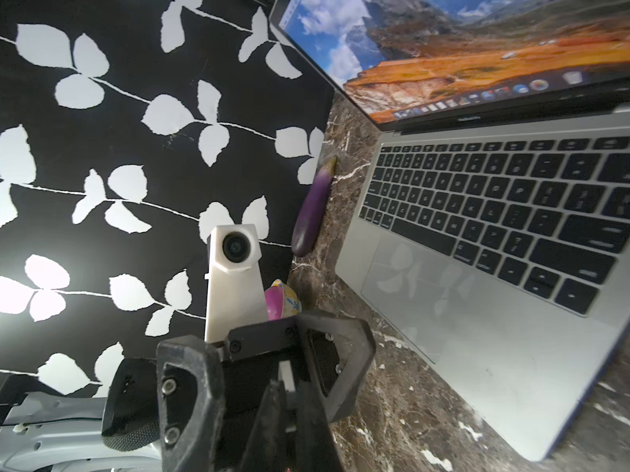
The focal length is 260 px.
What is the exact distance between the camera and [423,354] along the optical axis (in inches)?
10.43

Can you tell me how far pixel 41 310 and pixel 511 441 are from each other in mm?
798

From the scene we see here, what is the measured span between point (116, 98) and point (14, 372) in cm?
60.2

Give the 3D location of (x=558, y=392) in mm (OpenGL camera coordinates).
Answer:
(148, -90, -177)

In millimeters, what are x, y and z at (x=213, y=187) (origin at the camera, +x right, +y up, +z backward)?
(-245, 106, -614)

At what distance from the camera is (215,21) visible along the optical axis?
0.570 m

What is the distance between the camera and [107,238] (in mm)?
543

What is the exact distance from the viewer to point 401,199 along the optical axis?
340 millimetres

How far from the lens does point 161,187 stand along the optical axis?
1.873 ft

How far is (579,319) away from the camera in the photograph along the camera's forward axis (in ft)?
0.582

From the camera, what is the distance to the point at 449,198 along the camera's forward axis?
0.278 m

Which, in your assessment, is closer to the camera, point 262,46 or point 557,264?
point 557,264

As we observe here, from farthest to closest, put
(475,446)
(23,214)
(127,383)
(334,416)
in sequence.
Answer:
1. (23,214)
2. (475,446)
3. (127,383)
4. (334,416)

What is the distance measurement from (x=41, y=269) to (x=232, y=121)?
512 millimetres

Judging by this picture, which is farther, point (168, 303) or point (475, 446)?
point (168, 303)

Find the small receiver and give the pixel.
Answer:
[286, 375]

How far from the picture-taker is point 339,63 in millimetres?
313

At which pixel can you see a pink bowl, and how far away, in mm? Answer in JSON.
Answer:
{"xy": [280, 303], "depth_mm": 513}

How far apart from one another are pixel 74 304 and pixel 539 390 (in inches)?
30.31
